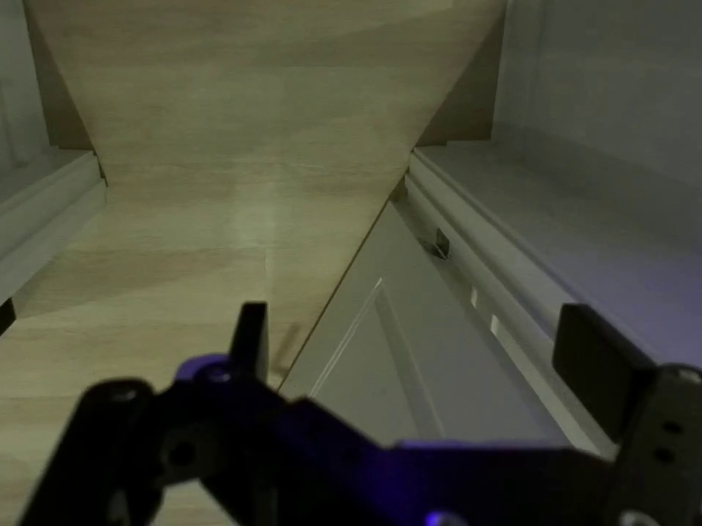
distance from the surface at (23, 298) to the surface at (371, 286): 0.9 m.
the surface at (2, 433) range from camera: 1.5 m.
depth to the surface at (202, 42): 1.2 m.
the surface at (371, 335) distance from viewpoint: 1.1 m.
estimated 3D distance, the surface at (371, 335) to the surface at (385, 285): 0.1 m.
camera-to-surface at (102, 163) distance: 1.3 m.
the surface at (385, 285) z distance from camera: 1.2 m.
